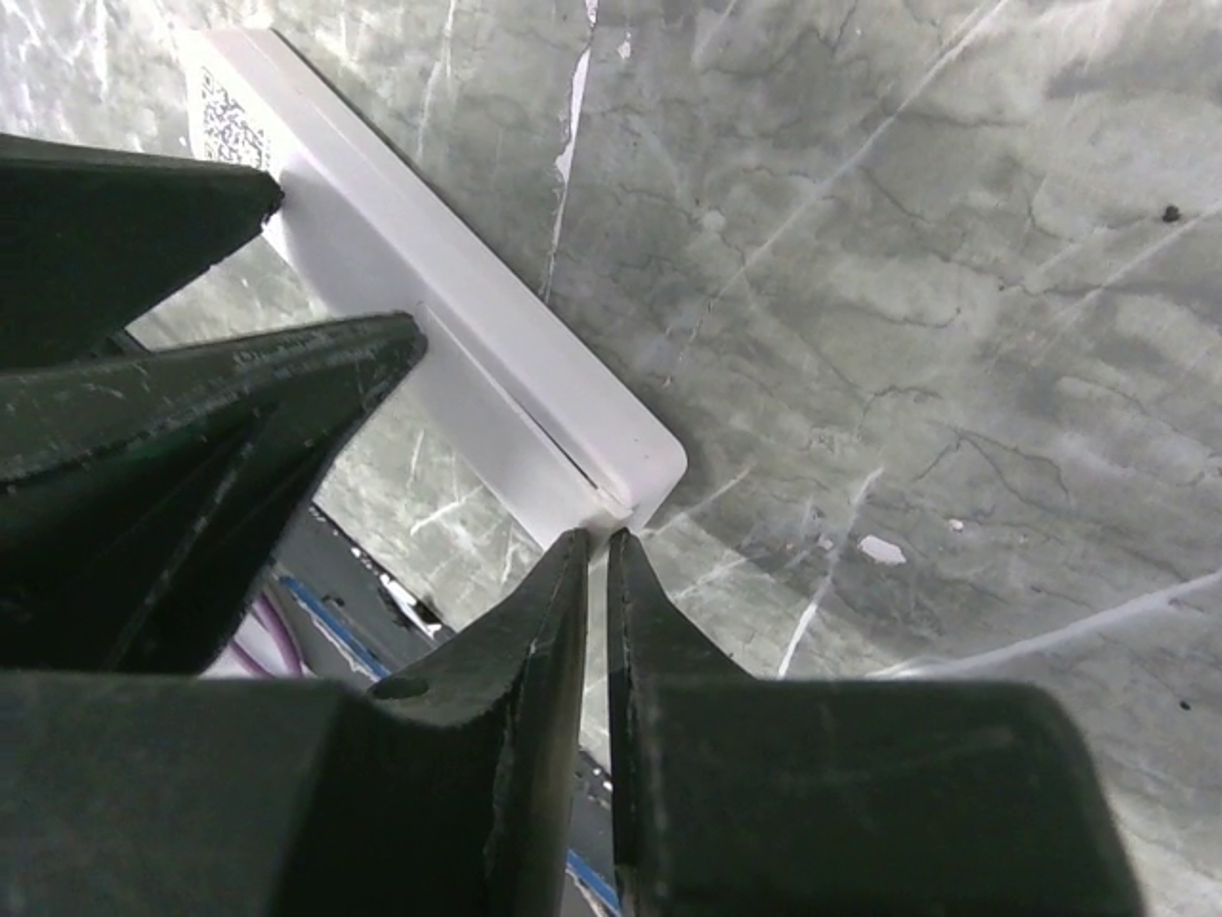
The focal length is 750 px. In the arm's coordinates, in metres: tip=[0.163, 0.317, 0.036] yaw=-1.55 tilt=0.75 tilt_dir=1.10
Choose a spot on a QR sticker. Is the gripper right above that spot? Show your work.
QR sticker: pixel (235, 142)
Spot straight below the gripper: (666, 498)
Offset right in the picture ~ -0.107 m
Offset up in the picture ~ 0.066 m
Picture right, in the arm's axes = (cos(yaw), sin(yaw)) = (cos(-1.55), sin(-1.55)) = (0.021, -1.000)
Picture up, in the arm's axes = (-sin(yaw), cos(yaw)) = (1.000, 0.021)
Move = offset right * picture right + offset up * picture up = -0.107 * (0.021, -1.000) + 0.066 * (1.000, 0.021) = (0.064, 0.108) m
Target = tip + move = (0.163, 0.317) + (0.064, 0.108) = (0.227, 0.425) m
Distance to move = sqrt(0.064**2 + 0.108**2) = 0.126 m
Lined up (within 0.02 m)? 0.126 >= 0.02, so no
